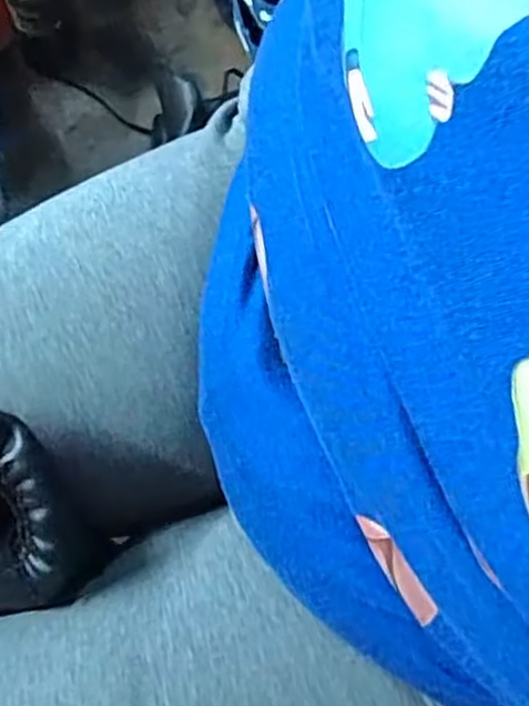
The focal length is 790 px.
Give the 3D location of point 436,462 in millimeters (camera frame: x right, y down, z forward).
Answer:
(42, 27, 201)

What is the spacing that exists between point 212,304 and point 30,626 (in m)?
0.152

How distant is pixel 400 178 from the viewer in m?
0.176

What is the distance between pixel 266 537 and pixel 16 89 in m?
0.681

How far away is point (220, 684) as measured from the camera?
293 mm

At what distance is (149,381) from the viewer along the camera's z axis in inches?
12.86

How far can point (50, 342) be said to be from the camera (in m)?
0.313

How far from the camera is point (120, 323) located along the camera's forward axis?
12.59 inches

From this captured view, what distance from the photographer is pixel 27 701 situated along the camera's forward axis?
0.289 m

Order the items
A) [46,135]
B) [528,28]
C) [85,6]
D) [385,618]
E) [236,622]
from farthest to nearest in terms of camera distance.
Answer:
1. [85,6]
2. [46,135]
3. [236,622]
4. [385,618]
5. [528,28]

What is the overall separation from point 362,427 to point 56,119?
0.705 metres

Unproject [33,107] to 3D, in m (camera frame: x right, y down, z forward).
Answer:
(-0.247, -0.261, 0.820)

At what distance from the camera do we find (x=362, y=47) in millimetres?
176

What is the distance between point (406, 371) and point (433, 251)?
0.035m

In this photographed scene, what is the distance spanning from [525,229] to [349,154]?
0.056 m

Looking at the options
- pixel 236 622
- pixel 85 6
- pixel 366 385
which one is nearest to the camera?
pixel 366 385

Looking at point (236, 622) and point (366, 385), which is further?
point (236, 622)

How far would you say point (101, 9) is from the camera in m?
0.903

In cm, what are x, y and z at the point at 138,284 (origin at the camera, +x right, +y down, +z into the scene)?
(-5.4, -2.8, 32.5)

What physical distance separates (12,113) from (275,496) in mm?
665

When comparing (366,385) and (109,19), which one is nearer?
(366,385)

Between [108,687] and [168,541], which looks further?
[168,541]

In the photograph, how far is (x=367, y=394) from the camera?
0.216 metres
